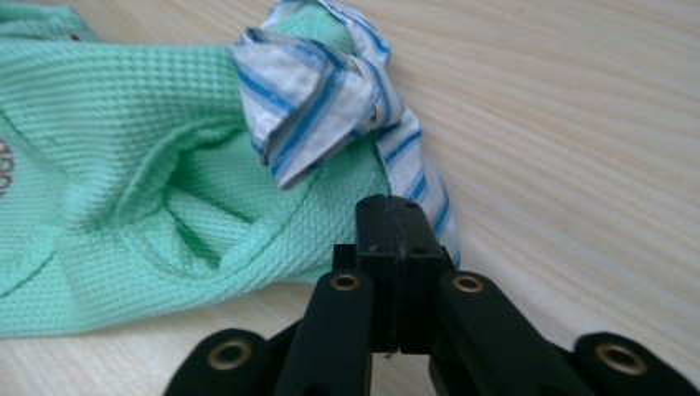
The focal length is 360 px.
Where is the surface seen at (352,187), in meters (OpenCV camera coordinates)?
(0.001, -0.003, 0.107)

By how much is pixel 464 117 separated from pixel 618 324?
0.301 feet

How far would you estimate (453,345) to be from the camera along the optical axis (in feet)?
0.213

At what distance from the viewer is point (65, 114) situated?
108mm

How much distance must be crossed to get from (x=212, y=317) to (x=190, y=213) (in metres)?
0.037

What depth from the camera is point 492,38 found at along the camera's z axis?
174 mm

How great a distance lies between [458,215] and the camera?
0.133m

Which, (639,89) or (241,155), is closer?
(241,155)

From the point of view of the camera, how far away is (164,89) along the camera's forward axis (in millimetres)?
117

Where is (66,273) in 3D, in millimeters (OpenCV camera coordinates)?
(-82, 22, 104)

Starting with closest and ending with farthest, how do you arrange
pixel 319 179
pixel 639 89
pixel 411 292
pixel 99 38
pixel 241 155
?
pixel 411 292 → pixel 319 179 → pixel 241 155 → pixel 639 89 → pixel 99 38

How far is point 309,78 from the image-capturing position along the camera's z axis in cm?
8.0

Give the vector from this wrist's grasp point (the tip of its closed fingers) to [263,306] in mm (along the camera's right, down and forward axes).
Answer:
(-36, 28, 3)

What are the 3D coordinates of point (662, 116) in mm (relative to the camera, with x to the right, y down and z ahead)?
(128, -33, 146)

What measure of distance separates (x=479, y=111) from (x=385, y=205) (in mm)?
87

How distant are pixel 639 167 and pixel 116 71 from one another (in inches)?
7.01

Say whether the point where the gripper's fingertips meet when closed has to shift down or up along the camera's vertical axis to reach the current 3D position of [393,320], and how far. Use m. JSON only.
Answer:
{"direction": "down", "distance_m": 0.019}

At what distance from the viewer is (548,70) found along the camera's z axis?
6.37 inches

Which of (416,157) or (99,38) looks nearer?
(416,157)

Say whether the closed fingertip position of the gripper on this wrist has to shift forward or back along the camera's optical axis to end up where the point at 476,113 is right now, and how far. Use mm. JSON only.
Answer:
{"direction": "forward", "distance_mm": 41}

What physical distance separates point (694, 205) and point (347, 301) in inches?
5.51

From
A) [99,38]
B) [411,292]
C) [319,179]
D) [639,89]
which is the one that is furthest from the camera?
[99,38]

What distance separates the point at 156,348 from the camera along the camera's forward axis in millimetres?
119

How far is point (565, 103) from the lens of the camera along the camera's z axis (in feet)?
0.500

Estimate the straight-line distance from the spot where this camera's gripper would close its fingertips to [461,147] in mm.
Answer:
57

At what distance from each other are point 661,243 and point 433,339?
0.337 feet

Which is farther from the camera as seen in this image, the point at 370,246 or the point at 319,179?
the point at 319,179
